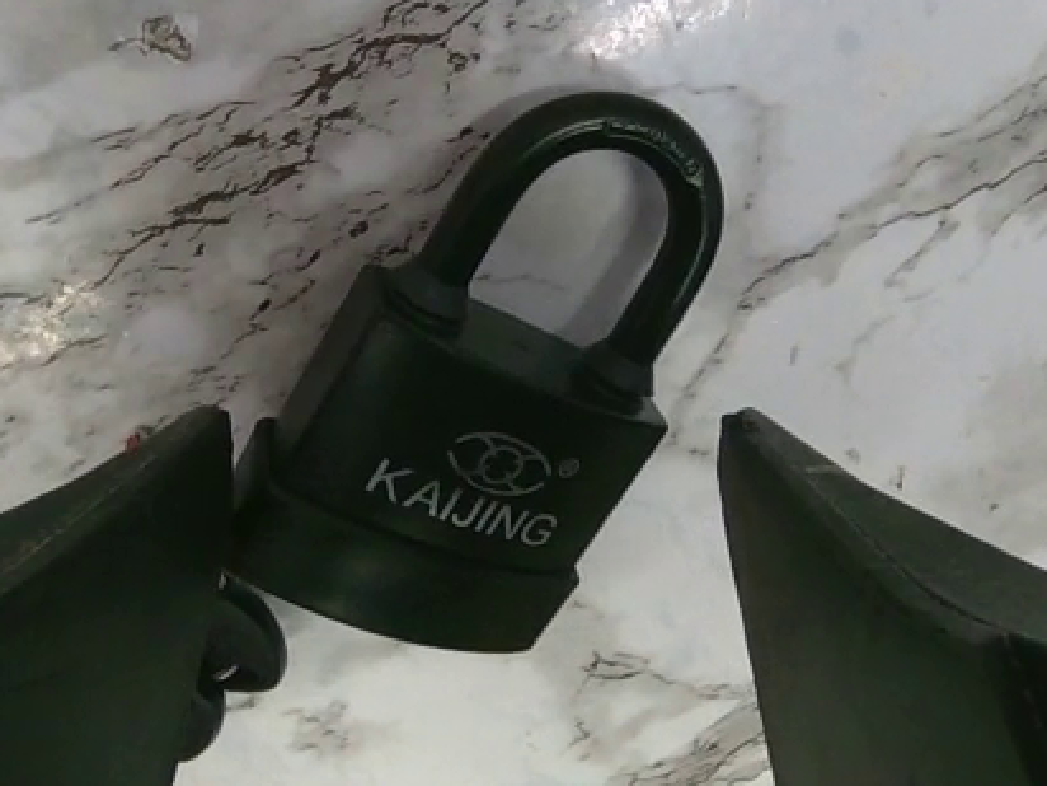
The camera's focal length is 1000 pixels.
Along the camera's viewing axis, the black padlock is 14.4 centimeters out.
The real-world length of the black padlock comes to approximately 8.9 centimeters.
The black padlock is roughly 5.3 centimeters across.
